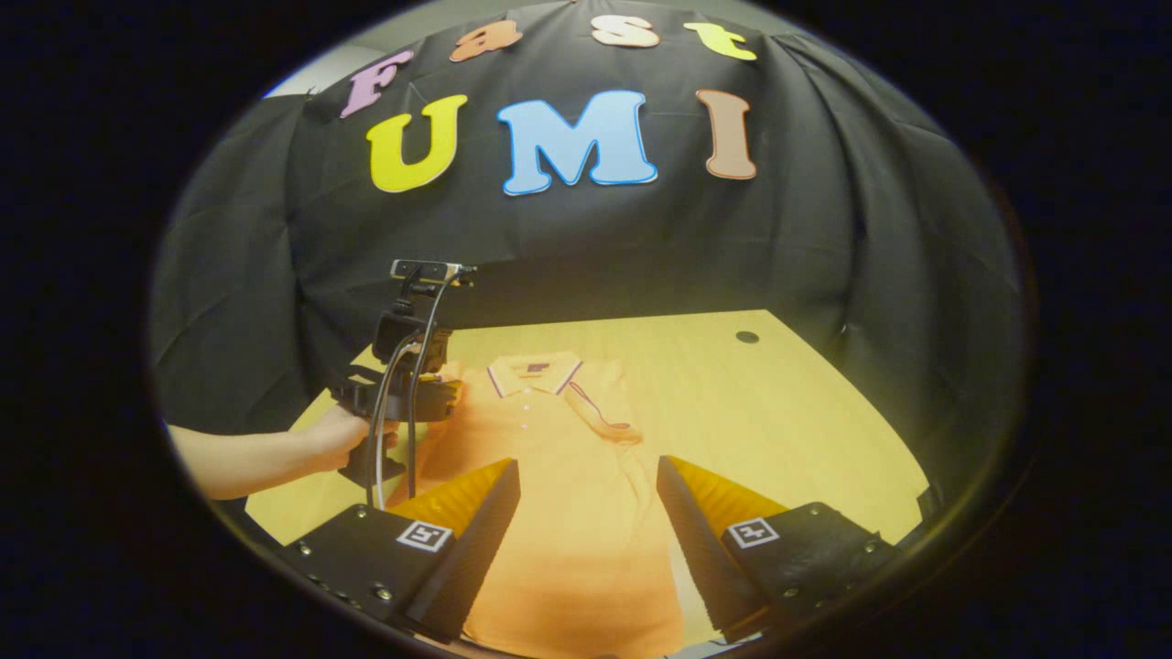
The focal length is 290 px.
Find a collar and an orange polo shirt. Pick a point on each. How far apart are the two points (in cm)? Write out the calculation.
Collar: pixel (555, 367), depth ≈ 53.6 cm
Orange polo shirt: pixel (580, 534), depth ≈ 23.7 cm
Difference in the image plane ≈ 17.4 cm
Depth difference = 53.6 − 23.7 = 29.9 cm
Straight-line distance = √(difference in the image plane² + depth difference²) = √(17.4² + 29.9²) = 34.6 cm
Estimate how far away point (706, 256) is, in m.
0.65
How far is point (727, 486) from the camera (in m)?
0.10
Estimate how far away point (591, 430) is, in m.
0.38
